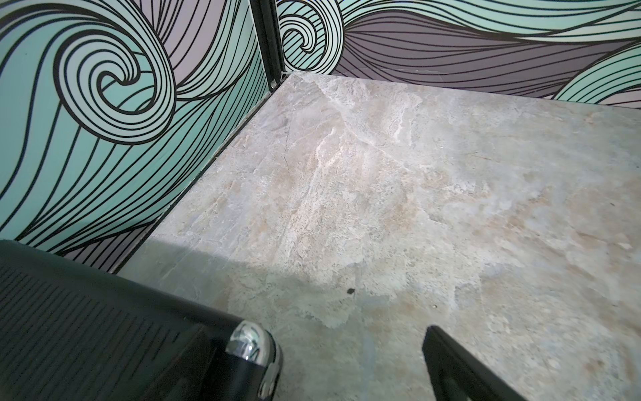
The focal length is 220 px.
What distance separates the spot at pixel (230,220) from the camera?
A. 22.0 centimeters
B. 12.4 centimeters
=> A. 22.0 centimeters
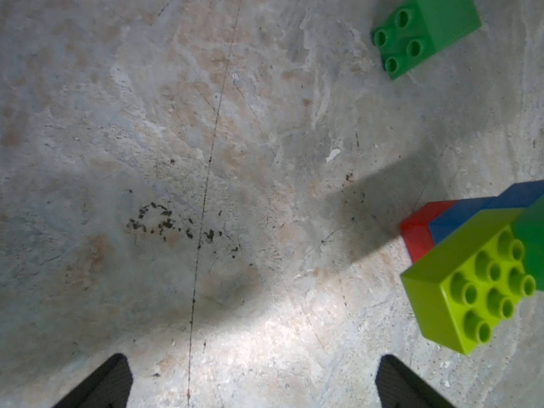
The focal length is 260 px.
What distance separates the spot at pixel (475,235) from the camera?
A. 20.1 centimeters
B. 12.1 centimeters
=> B. 12.1 centimeters
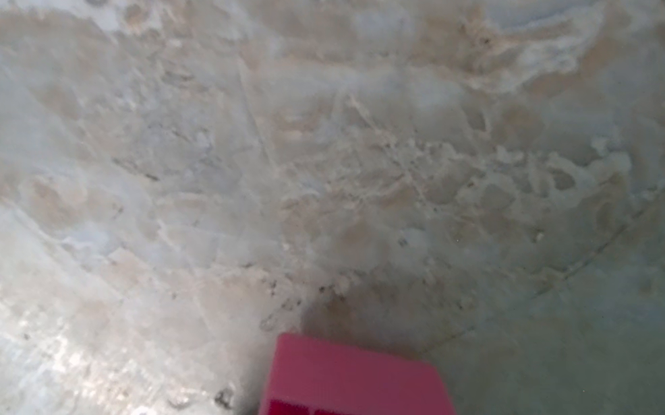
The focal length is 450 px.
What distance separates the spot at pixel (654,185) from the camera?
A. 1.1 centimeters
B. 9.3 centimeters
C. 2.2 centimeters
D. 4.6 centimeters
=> B. 9.3 centimeters
